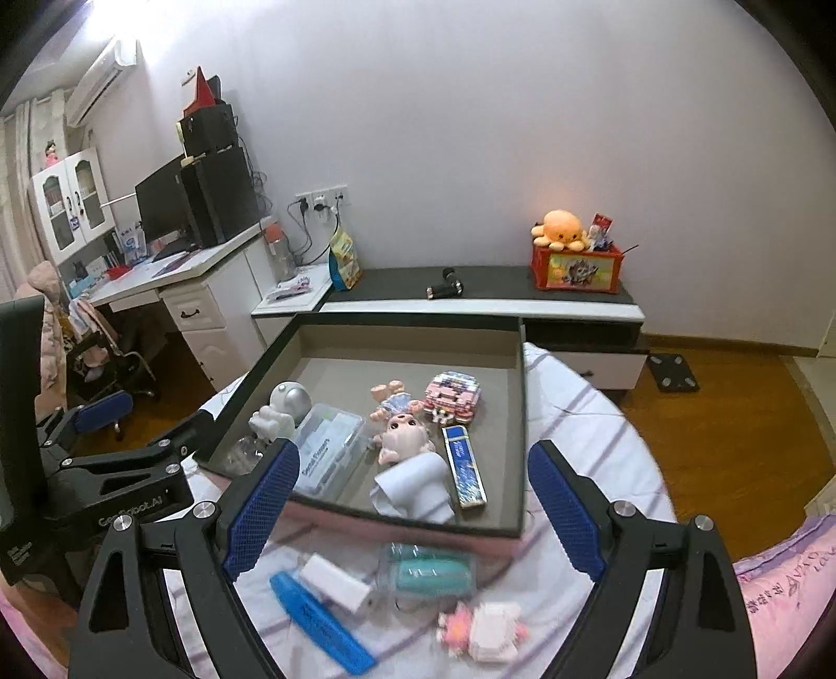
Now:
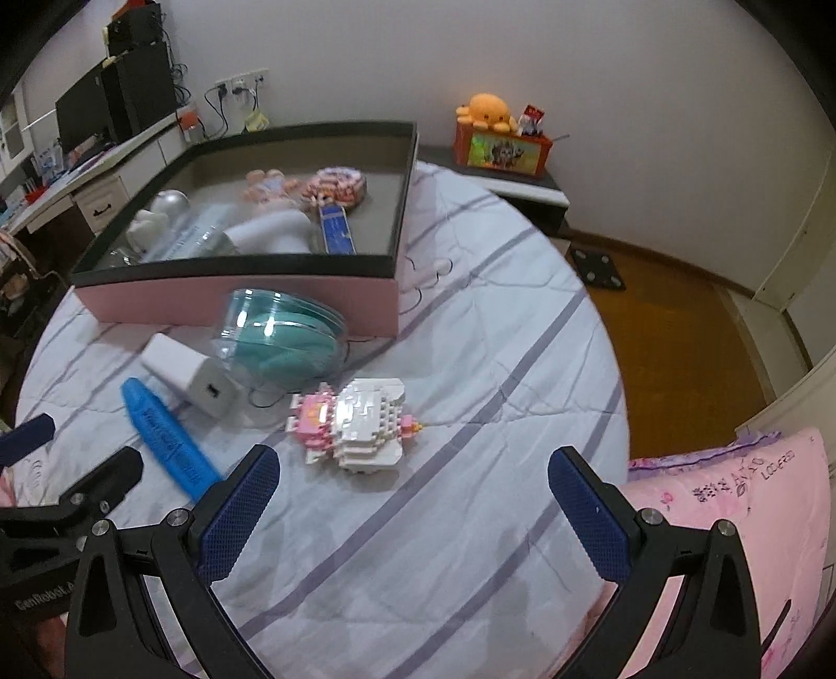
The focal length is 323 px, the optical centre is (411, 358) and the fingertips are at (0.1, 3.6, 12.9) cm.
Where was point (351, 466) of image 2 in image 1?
[481, 661]
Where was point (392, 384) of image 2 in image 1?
[513, 608]
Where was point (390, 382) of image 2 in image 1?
[511, 606]
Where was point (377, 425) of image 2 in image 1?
[502, 637]
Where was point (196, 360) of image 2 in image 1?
[359, 590]
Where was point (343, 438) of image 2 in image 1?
[479, 648]
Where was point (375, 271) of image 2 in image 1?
[507, 537]
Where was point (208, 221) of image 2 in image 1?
[338, 434]
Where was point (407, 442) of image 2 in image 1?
[519, 642]
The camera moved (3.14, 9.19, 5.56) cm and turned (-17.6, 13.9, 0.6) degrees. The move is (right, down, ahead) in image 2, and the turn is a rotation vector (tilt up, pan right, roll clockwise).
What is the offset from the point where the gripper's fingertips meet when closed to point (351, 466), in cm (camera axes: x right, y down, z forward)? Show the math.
Match in image 1: (481, 661)
Lens distortion: too large to triangulate
Depth ≈ 13.3 cm
Right of the camera ≈ -2.6 cm
Down from the camera ≈ 4.7 cm
Offset = (right, down, depth) − fingertips = (-2.6, 4.7, 13.3) − (0.1, 3.6, 12.9) = (-2.7, 1.1, 0.4) cm
Is that point where the fingertips would close? maybe
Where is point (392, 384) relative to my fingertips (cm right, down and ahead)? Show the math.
Match in image 1: (513, 608)
Lens distortion: too large to triangulate
Depth ≈ 14.9 cm
Right of the camera = (x − centre x) × depth ÷ focal length = (392 − 411) × 14.9 ÷ 323 = -0.9 cm
Down from the camera = (y − centre y) × depth ÷ focal length = (384 − 358) × 14.9 ÷ 323 = 1.2 cm
Offset = (right, down, depth) − fingertips = (-0.9, 1.2, 14.9) − (0.1, 3.6, 12.9) = (-1.0, -2.4, 2.0) cm
Is that point where the fingertips would close? no
